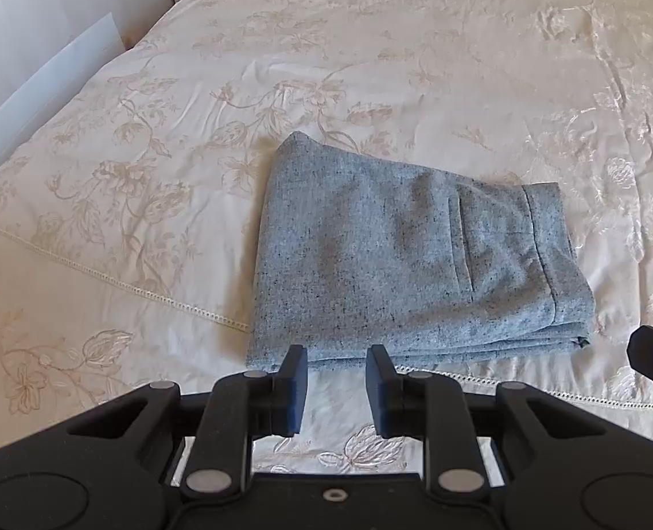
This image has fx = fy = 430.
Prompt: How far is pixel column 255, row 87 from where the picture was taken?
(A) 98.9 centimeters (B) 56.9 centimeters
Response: B

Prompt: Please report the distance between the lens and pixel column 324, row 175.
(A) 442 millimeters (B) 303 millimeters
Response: A

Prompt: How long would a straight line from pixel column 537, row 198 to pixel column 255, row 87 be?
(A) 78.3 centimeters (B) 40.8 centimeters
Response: B

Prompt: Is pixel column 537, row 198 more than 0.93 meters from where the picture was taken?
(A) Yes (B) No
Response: B

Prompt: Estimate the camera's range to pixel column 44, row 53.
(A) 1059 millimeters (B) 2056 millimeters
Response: A

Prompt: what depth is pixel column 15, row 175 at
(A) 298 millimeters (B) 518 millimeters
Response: B

